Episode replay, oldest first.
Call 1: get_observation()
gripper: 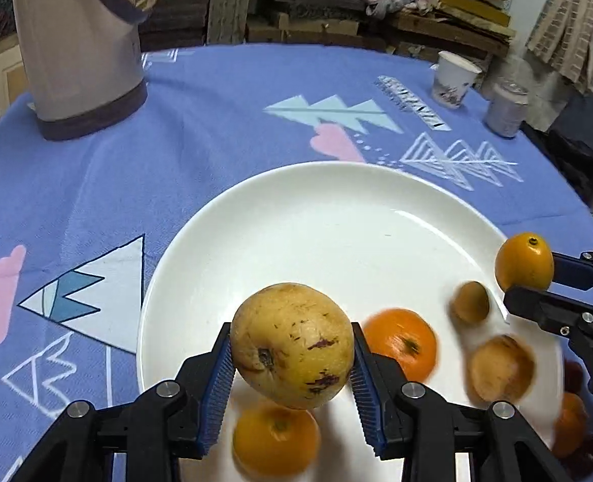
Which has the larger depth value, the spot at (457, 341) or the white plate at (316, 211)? white plate at (316, 211)
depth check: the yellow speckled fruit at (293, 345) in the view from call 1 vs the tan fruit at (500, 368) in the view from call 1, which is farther tan fruit
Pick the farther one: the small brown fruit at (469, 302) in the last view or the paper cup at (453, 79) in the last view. paper cup
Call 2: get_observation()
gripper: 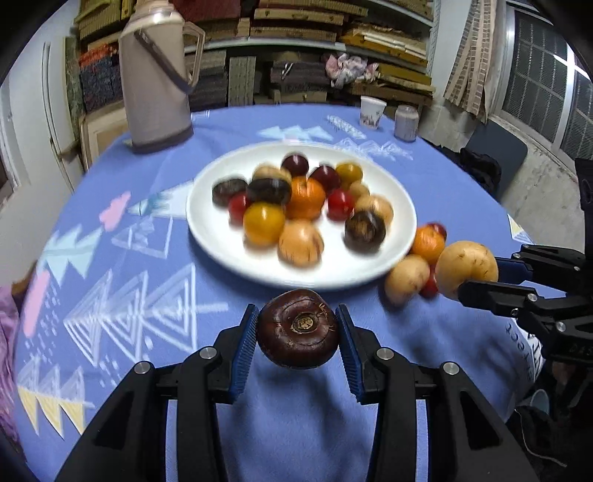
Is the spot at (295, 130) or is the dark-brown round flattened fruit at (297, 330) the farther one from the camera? spot at (295, 130)
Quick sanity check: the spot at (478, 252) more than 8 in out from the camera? No.
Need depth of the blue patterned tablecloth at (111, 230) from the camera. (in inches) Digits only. 9.0
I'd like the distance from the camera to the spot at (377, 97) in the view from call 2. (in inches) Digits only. 47.0
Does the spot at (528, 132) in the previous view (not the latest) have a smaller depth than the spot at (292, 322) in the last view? No.
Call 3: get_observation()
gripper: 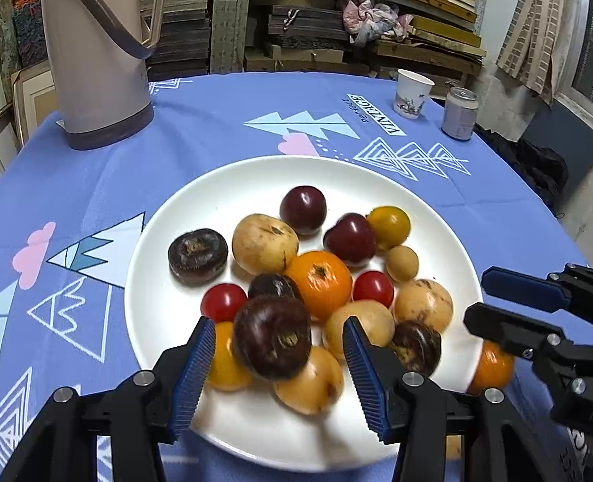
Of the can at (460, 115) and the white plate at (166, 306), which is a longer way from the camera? can
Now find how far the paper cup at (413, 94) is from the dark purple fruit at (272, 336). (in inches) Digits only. 20.1
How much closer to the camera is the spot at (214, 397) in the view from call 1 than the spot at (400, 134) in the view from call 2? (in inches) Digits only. 16.9
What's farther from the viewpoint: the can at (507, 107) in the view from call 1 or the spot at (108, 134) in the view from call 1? can at (507, 107) in the view from call 1
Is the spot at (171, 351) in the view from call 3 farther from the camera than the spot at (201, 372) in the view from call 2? Yes.
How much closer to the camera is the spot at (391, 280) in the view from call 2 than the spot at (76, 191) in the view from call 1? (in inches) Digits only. 2.0
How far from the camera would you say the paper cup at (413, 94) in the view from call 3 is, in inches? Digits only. 17.9
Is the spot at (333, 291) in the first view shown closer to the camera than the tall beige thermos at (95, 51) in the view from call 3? Yes.
